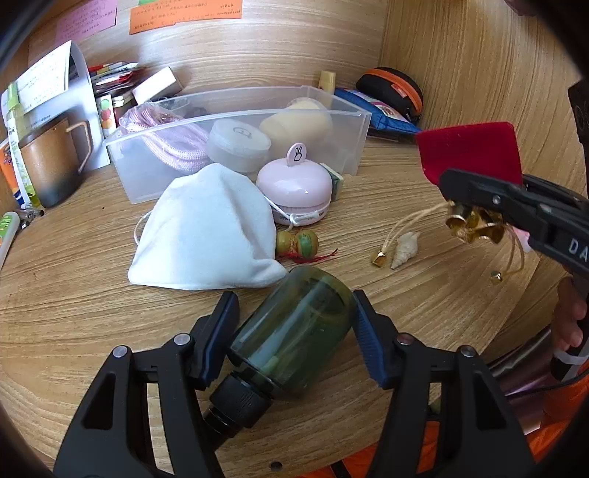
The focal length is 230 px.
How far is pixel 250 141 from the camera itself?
186 millimetres

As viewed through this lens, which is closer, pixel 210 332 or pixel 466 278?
pixel 210 332

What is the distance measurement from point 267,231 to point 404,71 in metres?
0.460

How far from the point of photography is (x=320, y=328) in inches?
3.22

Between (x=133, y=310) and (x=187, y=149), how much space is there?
13.5cm

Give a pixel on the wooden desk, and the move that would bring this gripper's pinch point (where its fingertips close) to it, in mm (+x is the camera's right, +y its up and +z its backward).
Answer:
[423,305], offset (89, -12, -4)

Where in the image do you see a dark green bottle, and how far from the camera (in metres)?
[294,327], 0.079 metres

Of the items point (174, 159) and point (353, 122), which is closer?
point (174, 159)

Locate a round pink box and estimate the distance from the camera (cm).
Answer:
(294, 191), 15.8 cm

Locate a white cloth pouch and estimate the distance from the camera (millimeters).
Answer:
(210,232), 110 millimeters

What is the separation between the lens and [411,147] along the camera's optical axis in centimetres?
36.6

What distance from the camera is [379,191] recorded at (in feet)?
0.761

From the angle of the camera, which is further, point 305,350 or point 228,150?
point 228,150

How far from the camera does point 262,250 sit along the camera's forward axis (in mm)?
121

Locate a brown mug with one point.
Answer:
(51,158)

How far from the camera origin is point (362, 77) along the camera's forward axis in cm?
37.2

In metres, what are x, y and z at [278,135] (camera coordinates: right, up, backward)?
(-0.015, 0.093, -0.190)

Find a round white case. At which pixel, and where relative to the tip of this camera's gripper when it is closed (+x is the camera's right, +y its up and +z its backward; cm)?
(239, 143), offset (-4.9, 11.8, -5.3)

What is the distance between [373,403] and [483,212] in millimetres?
123

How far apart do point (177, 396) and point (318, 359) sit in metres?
0.053

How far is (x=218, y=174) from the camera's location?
0.423ft

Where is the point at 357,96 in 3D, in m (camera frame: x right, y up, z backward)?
(0.115, 0.259, -0.346)

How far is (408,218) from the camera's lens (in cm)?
20.3
